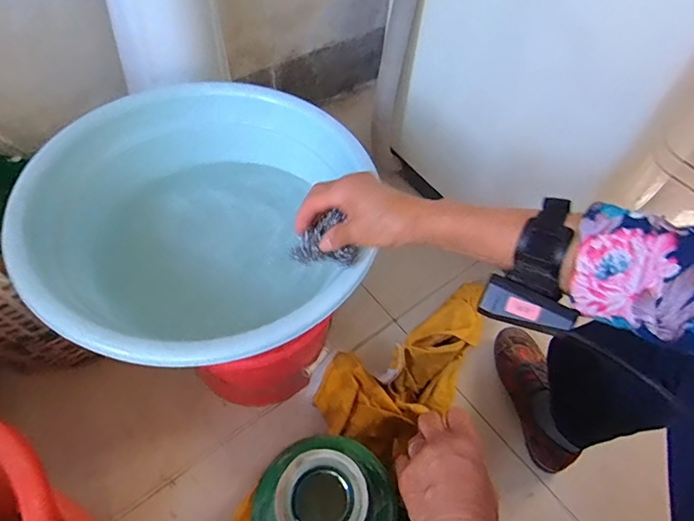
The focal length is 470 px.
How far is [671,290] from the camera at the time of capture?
0.289 metres

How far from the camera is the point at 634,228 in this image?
1.017ft

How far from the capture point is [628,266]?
30.3 centimetres

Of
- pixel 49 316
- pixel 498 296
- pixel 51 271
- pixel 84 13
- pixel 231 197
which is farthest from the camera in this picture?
pixel 84 13

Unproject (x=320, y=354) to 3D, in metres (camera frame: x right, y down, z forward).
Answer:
(-0.040, 0.141, 0.712)

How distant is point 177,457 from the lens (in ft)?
2.314

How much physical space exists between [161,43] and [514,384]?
2.360ft

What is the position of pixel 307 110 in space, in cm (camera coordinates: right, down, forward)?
(-5.0, -19.0, 59.6)

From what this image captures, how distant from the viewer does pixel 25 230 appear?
477mm

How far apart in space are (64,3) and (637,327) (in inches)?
33.00

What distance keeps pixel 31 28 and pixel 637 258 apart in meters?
0.831

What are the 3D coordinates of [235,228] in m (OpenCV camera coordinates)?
(-0.149, -0.043, 0.639)

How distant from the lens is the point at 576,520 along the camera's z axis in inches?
26.51

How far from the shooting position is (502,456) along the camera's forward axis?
71.9cm

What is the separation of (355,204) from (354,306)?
48.4cm

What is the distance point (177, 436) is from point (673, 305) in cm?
67.1

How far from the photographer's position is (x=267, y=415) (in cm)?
73.9

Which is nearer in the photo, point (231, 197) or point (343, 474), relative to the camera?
point (343, 474)

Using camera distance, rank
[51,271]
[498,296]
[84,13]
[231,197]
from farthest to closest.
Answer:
[84,13] → [231,197] → [51,271] → [498,296]

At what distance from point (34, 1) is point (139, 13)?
19.3cm

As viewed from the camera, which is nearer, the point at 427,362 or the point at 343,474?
the point at 343,474

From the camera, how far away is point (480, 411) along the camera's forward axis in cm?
75.2
